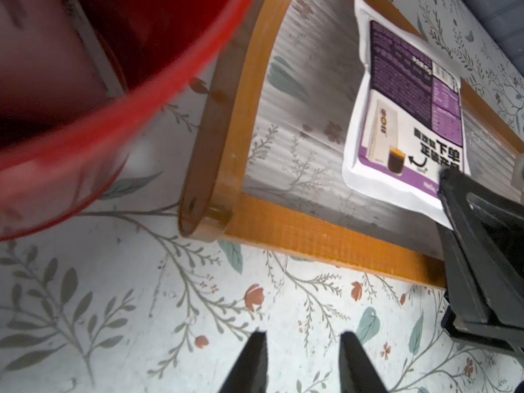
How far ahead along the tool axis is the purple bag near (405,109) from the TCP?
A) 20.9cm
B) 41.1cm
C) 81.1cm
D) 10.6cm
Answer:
D
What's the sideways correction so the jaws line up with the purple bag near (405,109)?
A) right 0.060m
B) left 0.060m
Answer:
A
